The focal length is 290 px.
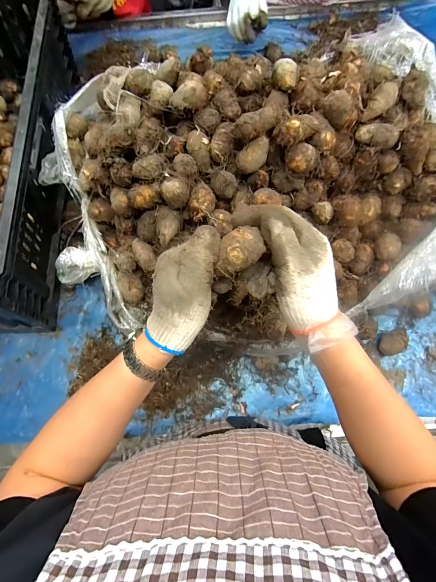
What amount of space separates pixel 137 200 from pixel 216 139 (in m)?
0.142

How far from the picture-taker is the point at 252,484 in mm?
248

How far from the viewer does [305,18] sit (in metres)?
0.775

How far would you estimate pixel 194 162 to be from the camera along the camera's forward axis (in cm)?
41.5

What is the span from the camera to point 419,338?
0.559 metres

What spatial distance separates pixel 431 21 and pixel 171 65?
766 millimetres

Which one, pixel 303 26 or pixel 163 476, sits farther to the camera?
pixel 303 26

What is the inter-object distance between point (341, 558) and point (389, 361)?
437mm

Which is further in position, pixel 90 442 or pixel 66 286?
pixel 66 286

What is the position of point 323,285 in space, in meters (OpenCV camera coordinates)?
(0.096, -0.006, 0.267)

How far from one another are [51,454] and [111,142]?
1.271ft

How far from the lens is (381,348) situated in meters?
0.537

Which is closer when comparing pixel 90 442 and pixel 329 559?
pixel 329 559

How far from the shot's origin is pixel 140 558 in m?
0.187

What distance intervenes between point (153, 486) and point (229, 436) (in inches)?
3.73

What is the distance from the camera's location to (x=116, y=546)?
19.4 centimetres

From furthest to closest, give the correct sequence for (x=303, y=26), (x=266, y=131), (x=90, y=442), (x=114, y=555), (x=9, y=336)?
1. (x=303, y=26)
2. (x=9, y=336)
3. (x=266, y=131)
4. (x=90, y=442)
5. (x=114, y=555)

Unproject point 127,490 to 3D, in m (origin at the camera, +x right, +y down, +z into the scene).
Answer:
(-0.076, 0.167, 0.247)

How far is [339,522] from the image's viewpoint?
21.6cm

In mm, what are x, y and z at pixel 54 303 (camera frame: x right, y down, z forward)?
(-323, 24, 582)

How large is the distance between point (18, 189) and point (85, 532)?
428 millimetres

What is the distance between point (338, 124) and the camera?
1.279 ft

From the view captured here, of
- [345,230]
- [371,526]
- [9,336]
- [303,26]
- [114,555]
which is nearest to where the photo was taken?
[114,555]
